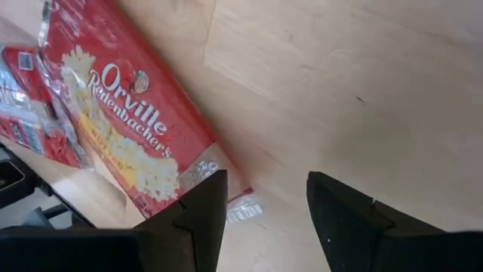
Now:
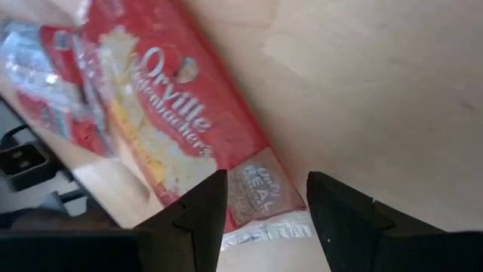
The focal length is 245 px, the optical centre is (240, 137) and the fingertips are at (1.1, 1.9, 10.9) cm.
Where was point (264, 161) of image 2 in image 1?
[213, 155]
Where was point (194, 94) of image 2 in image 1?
[149, 102]
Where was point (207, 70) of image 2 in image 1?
[157, 81]
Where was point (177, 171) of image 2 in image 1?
[146, 173]
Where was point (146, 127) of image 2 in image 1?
[113, 135]
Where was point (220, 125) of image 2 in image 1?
[174, 127]
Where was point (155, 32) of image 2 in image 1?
[109, 51]
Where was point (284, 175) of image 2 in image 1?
[231, 165]
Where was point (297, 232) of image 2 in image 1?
[251, 212]
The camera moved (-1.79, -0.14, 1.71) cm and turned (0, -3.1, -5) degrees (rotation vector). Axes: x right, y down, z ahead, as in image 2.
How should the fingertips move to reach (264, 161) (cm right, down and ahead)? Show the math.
In image 1: (213, 155)
Lens distortion: small
With the camera's turn undone = (213, 155) rotated by (0, 3.1, 5) degrees = (225, 153)
Parallax in x = 225 - 264 = -39 px
Pixels from centre = 225 - 240 = -15 px
Depth = (focal length * move right - pixels from centre * move ahead) / parallax = (245 * (-1.79) - (-15) * 1.71) / (-39) = (-438.55 - (-25.65)) / (-39) = -412.9 / (-39) = 10.6 cm
Right of the camera = (x - centre x) * depth / focal length = (264 - 240) * 10.6 / 245 = 1.0 cm
Down from the camera = (y - centre y) * depth / focal length = (161 - 137) * 10.6 / 245 = 1.0 cm
Offset = (right, down, depth) - fingertips = (1.0, 1.0, 10.6) - (1.1, 1.9, 10.9) = (-0.1, -0.9, -0.3) cm
Between the fingers? yes
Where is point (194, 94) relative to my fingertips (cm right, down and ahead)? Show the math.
In image 1: (149, 102)
Lens distortion: small
With the camera's turn undone = (149, 102) rotated by (0, 3.1, 5) degrees = (167, 96)
Parallax in x = 167 - 194 = -27 px
Pixels from centre = 167 - 240 = -73 px
Depth = (focal length * move right - pixels from centre * move ahead) / parallax = (245 * (-1.79) - (-73) * 1.71) / (-27) = (-438.55 - (-124.83)) / (-27) = -313.72 / (-27) = 11.6 cm
Right of the camera = (x - centre x) * depth / focal length = (194 - 240) * 11.6 / 245 = -2.2 cm
Down from the camera = (y - centre y) * depth / focal length = (94 - 137) * 11.6 / 245 = -2.0 cm
Offset = (right, down, depth) - fingertips = (-2.2, -2.0, 11.6) - (1.1, 1.9, 10.9) = (-3.3, -3.9, 0.7) cm
Between the fingers? no
